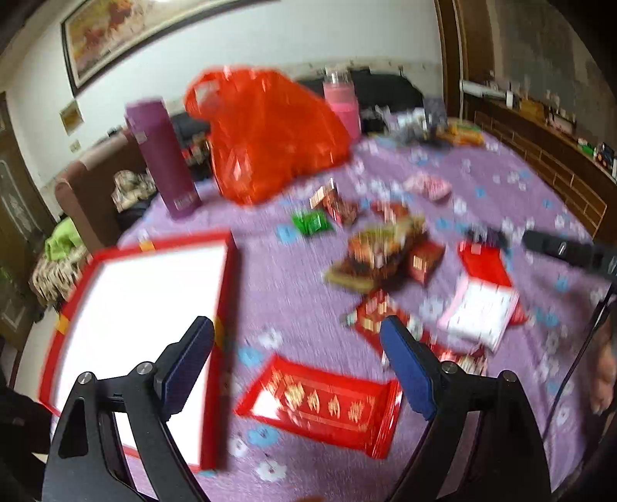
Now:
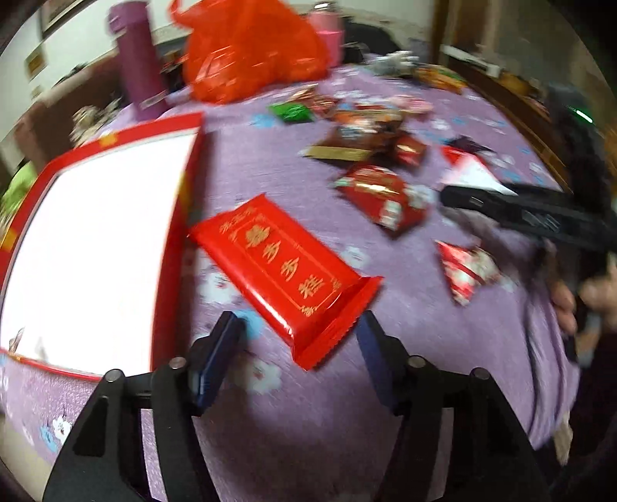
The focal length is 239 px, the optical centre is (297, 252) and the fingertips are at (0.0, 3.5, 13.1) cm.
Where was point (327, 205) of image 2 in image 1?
[343, 340]
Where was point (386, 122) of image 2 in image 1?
[394, 249]
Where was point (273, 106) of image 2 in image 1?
[296, 214]
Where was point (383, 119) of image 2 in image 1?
[392, 244]
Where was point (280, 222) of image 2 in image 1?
[307, 374]
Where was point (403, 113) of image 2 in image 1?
[414, 224]
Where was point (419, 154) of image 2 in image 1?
[432, 264]
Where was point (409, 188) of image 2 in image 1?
[413, 318]
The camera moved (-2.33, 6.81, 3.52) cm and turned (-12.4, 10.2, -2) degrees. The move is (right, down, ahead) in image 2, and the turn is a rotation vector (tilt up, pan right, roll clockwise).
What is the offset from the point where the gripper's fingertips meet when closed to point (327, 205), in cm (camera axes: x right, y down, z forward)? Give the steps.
Match in image 1: (343, 340)
Lens distortion: too large to triangulate
Depth by eye ~ 18.0 cm
Right of the camera ~ 2.4 cm
Down from the camera ~ -3.6 cm
From the fingertips = (right, down, depth) - fingertips = (2.4, -3.6, 18.0) - (0.0, 3.5, 13.1) = (2.4, -7.1, 4.9) cm
Between the fingers? no
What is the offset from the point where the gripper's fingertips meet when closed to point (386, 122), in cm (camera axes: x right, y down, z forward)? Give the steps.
Match in image 1: (394, 249)
Lens distortion: too large to triangulate
Depth by eye ~ 17.1 cm
Right of the camera ~ 7.7 cm
Down from the camera ~ -11.1 cm
From the fingertips = (right, down, depth) - fingertips = (7.7, -11.1, 17.1) - (0.0, 3.5, 13.1) = (7.7, -14.6, 4.0) cm
Between the fingers? no
